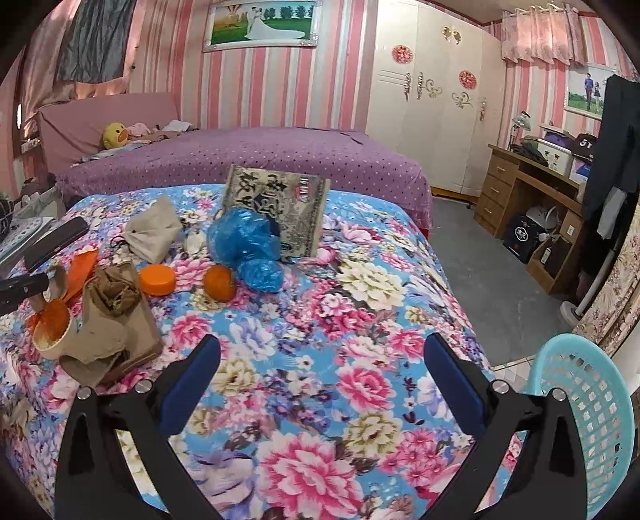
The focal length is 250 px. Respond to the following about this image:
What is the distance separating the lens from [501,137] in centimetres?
197.4

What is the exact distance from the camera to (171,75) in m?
1.935

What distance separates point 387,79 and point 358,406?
247.1 centimetres

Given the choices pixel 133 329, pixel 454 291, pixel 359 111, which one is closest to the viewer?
pixel 133 329

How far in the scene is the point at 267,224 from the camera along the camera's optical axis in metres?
0.218

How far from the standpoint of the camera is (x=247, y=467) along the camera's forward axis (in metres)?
0.099

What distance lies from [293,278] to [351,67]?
2.940 meters

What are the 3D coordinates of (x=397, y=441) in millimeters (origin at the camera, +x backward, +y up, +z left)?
(-117, -110, -47)

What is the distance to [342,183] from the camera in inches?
37.17

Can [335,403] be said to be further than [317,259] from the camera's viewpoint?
No

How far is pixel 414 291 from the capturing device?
0.753 feet

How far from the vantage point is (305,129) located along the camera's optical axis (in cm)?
209.3

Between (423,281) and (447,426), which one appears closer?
(447,426)

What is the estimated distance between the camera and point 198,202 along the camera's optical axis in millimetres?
364

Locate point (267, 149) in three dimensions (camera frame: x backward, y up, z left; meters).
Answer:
(-0.950, 0.481, 0.226)

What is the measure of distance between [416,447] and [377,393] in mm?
47

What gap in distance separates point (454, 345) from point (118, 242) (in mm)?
431

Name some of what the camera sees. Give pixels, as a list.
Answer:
- turquoise basket (588,404)
